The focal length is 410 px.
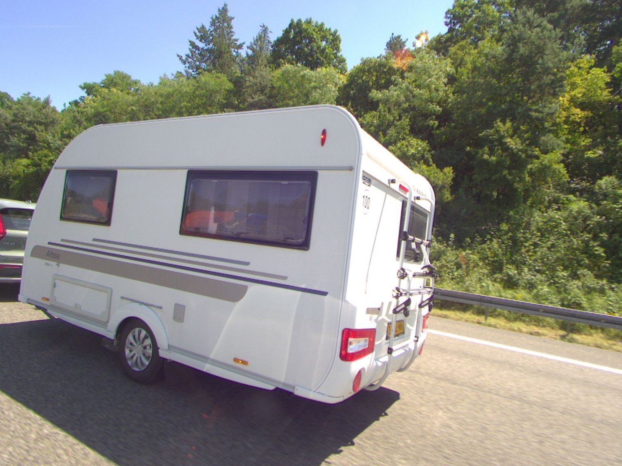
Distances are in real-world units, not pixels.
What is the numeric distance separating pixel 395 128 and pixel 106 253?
315cm

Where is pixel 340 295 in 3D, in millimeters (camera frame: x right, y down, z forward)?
(205, 417, 2824)

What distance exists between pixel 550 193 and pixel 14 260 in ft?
66.1

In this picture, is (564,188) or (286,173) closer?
(286,173)

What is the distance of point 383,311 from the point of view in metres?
2.64

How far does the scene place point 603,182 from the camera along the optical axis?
16.6 metres

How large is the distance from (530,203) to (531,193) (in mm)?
1084

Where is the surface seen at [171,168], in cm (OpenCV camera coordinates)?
(-132, -58, 381)

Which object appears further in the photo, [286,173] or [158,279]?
[158,279]

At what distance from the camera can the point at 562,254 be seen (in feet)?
49.5

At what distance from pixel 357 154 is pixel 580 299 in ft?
43.2

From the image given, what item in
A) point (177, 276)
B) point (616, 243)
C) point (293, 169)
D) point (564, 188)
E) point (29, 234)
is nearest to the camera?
point (293, 169)

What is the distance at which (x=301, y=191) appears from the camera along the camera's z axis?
316cm

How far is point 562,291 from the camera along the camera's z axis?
45.7 ft

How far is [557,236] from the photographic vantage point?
617 inches

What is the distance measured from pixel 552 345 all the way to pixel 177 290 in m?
9.06

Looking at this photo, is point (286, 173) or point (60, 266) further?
point (60, 266)

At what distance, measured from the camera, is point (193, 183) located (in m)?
3.63

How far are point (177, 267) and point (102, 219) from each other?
1.26 metres

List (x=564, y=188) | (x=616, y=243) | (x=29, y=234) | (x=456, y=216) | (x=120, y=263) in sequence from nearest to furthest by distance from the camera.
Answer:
(x=456, y=216)
(x=120, y=263)
(x=29, y=234)
(x=616, y=243)
(x=564, y=188)

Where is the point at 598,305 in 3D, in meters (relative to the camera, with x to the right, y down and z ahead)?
(8.83, 2.16, 12.72)

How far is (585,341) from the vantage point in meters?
11.0

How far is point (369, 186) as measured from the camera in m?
2.87
